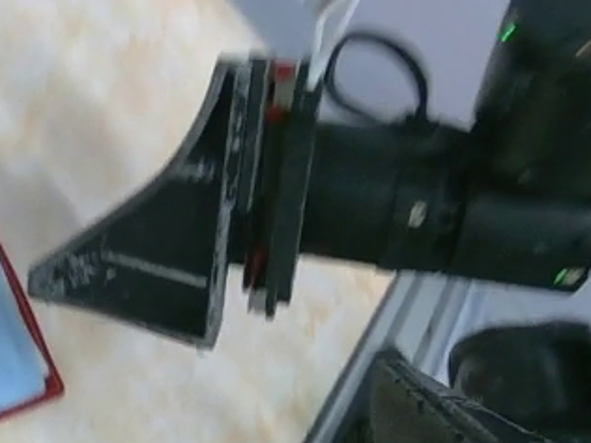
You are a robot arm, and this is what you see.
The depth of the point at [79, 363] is 38.6 centimeters.
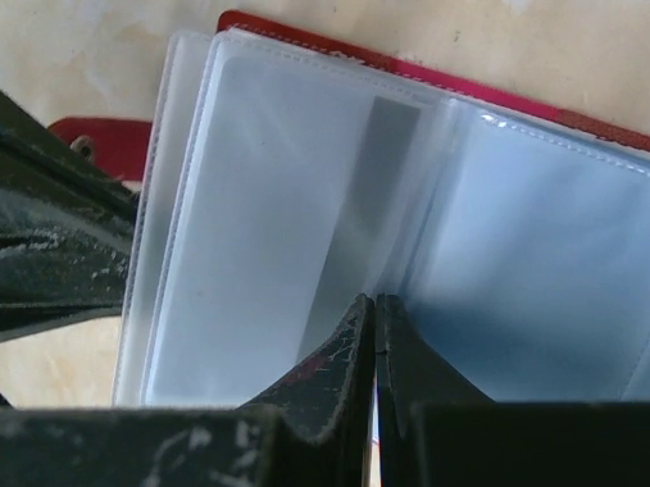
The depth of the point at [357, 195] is 13.7 centimeters.
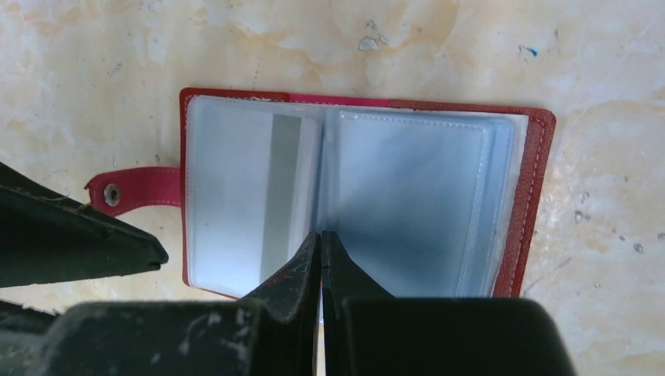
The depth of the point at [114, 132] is 19.0 centimeters.
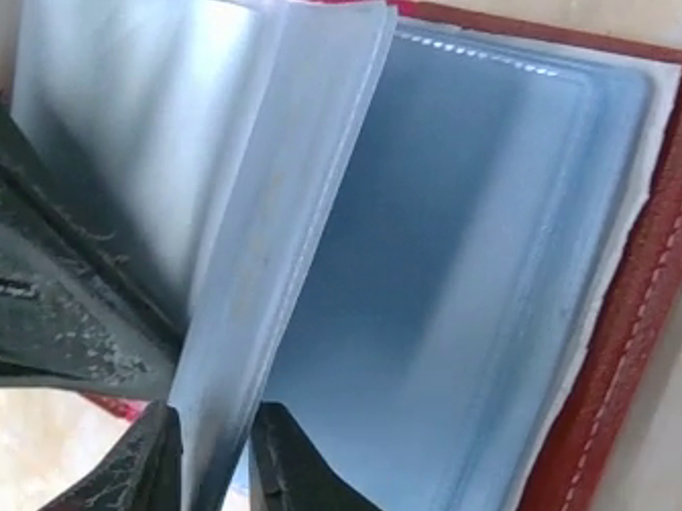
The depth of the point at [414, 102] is 16.1 centimeters.
